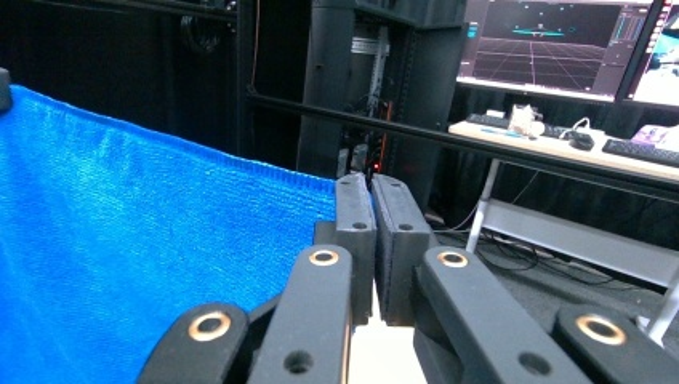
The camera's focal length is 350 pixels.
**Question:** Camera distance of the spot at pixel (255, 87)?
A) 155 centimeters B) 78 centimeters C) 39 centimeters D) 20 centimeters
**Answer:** A)

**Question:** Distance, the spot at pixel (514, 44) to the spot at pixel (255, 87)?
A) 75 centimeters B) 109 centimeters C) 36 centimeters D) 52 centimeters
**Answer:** B)

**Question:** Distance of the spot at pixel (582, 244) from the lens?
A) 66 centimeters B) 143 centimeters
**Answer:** B)

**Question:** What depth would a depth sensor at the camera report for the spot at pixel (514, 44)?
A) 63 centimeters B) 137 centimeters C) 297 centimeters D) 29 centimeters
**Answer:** B)

